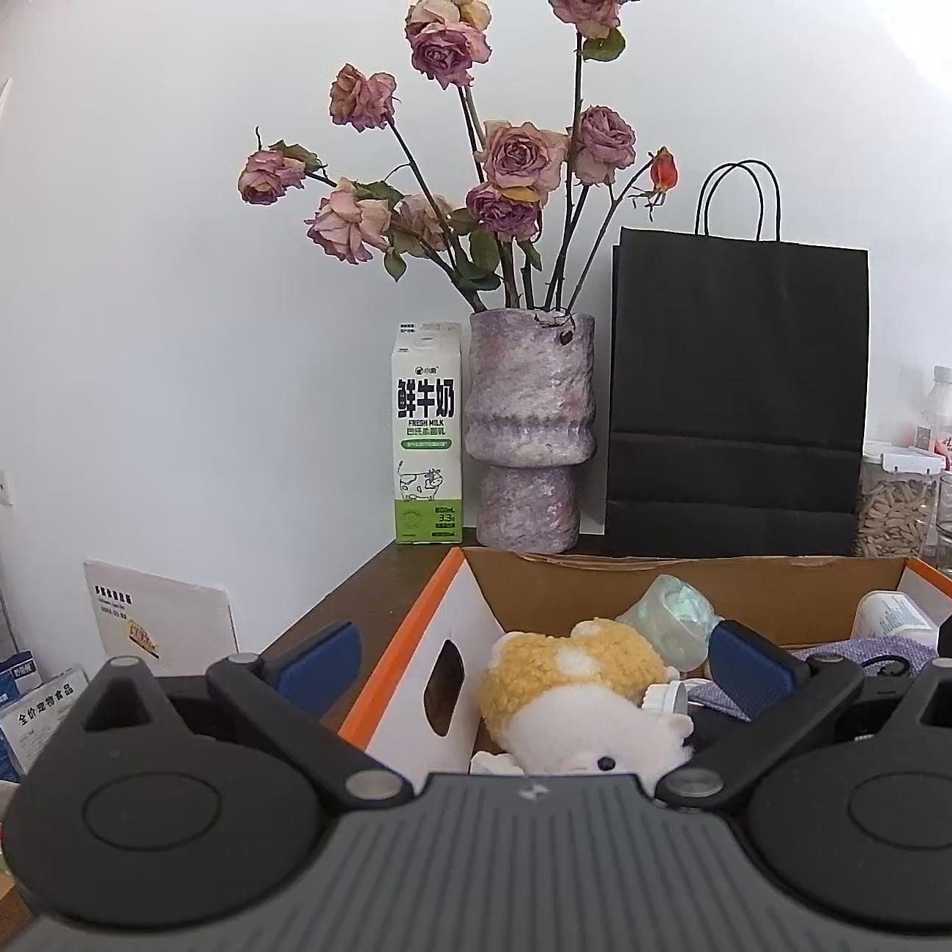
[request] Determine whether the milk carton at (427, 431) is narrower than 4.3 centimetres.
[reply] No.
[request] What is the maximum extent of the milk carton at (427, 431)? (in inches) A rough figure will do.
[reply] 9 inches.
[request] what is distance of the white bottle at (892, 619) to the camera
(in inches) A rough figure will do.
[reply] 10 inches.
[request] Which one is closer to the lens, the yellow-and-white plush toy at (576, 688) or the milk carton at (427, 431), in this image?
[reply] The yellow-and-white plush toy.
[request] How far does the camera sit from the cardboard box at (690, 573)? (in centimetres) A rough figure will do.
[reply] 34 centimetres.
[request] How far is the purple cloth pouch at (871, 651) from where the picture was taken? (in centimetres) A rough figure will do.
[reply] 23 centimetres.
